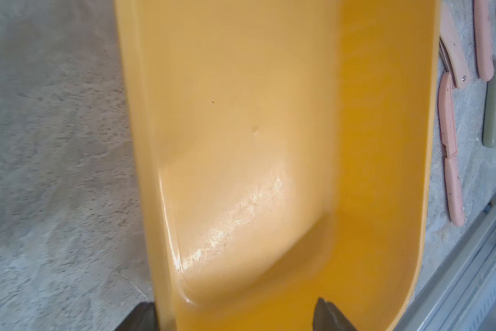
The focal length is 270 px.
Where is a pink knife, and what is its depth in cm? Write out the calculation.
Location: (448, 132)
Endpoints: (442, 74), (457, 225)
Size in the image = √((457 - 442)² + (225 - 74)²) = 152 px
Actual size ≈ 16.7 cm
Distance from the camera = focal length · actual size / size in the image = 270 · 16.7 / 152 = 29.7 cm
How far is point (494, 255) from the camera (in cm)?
39.4
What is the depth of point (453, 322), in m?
0.353
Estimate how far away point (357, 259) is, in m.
0.186
